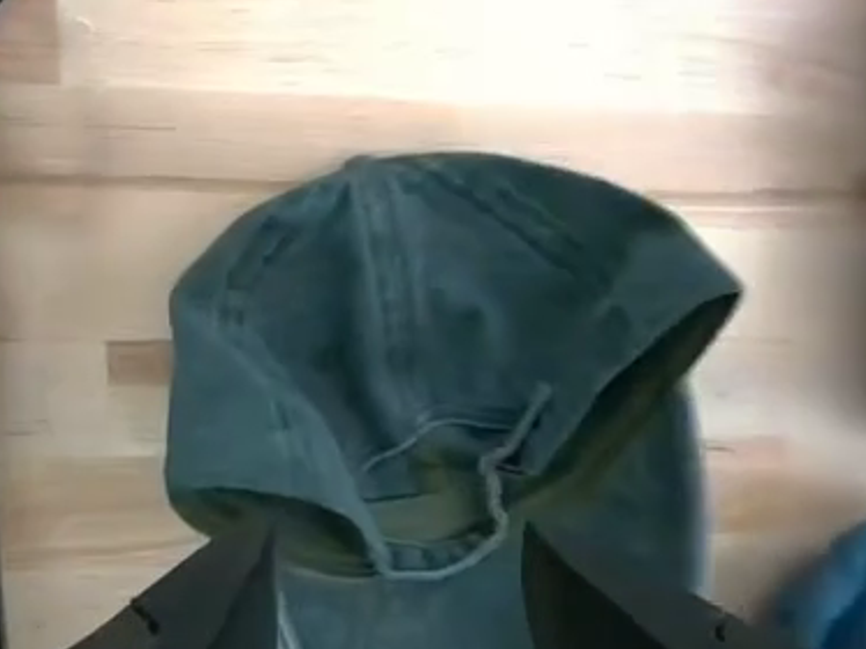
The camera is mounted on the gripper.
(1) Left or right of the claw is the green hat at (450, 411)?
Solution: From what I can see, right.
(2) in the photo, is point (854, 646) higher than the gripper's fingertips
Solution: No.
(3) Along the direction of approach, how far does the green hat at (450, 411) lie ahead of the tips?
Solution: Around 166 millimeters forward.
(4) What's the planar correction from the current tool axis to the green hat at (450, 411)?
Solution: It's 29 millimeters right and 38 millimeters down.
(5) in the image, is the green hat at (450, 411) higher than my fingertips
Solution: Yes.
